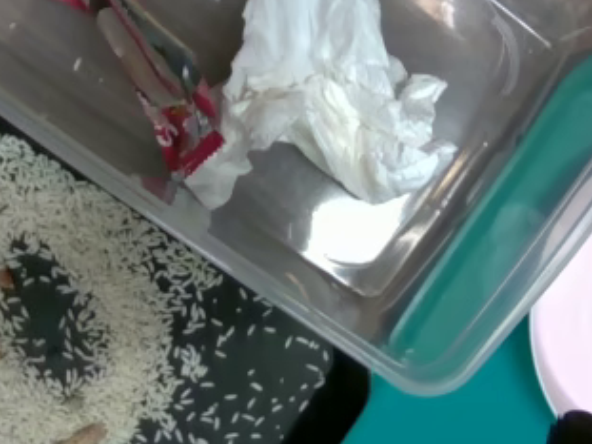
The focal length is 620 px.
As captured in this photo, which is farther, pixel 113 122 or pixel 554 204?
pixel 113 122

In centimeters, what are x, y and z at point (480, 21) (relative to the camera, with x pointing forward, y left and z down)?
(30.9, -9.0, -9.8)

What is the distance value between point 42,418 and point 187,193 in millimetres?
142

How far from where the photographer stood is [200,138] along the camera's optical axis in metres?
0.27

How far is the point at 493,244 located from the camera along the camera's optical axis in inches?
11.63

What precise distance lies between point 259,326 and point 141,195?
0.13 m

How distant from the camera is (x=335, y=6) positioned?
25.7cm

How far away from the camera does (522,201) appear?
0.966ft

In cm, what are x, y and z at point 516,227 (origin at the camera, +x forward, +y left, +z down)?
(28.5, -9.9, 0.3)

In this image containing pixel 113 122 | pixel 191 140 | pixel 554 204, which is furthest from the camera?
pixel 113 122

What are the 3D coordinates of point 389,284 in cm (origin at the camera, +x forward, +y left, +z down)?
(31.9, -4.7, 3.2)

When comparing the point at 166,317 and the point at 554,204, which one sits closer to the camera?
the point at 554,204

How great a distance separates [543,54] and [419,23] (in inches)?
2.52

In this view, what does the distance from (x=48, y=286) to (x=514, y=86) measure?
0.25m

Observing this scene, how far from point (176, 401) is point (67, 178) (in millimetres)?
126

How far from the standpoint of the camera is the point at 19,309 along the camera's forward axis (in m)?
0.30

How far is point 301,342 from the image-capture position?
0.32 metres

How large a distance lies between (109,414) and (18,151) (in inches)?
5.56

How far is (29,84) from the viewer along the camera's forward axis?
28.3cm

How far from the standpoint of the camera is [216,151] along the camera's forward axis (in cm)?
27.0

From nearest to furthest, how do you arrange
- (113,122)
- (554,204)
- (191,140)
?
(554,204) < (191,140) < (113,122)

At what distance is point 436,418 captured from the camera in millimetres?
329

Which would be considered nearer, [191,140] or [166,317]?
[191,140]
